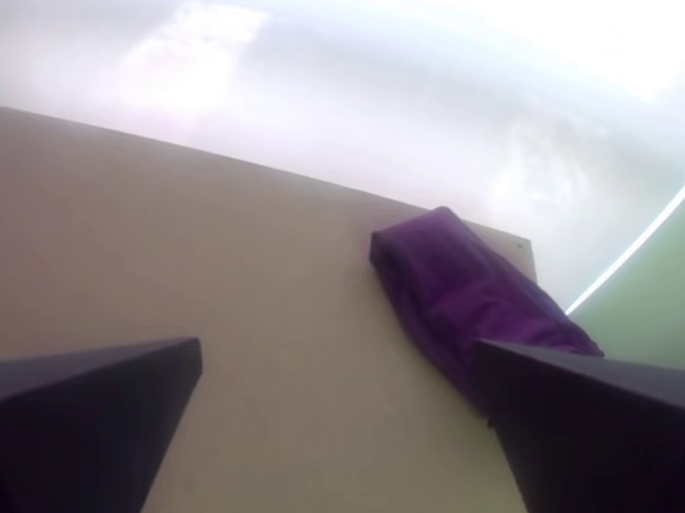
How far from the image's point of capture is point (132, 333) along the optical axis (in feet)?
1.323

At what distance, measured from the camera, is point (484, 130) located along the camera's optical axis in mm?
622

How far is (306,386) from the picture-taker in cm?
41.6

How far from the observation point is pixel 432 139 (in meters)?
0.648

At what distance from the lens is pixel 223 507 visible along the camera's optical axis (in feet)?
1.078

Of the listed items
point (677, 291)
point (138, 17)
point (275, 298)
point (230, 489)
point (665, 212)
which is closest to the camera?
point (230, 489)

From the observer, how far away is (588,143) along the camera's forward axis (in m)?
0.597

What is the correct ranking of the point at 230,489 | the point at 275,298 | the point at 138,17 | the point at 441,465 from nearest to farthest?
the point at 230,489, the point at 441,465, the point at 275,298, the point at 138,17

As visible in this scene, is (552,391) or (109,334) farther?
(109,334)

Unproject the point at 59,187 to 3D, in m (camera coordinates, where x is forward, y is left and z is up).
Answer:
(0.483, 0.364, 0.085)

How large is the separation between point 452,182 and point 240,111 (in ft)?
1.177

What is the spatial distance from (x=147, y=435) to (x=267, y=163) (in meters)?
0.684

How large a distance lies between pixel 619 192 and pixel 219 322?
26.23 inches

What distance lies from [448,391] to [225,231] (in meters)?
0.306

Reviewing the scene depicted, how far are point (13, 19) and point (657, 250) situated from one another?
1.306 m

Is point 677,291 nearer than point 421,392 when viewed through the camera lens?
No

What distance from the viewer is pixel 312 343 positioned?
0.444 meters

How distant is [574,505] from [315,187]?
0.537 meters

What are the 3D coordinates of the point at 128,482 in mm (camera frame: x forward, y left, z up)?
(70, 41, -44)

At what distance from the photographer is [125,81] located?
63.4 centimetres

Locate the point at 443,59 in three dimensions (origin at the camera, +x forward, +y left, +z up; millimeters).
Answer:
(547, -137, 265)

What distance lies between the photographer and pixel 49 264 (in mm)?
419

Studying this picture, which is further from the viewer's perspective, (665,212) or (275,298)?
(665,212)
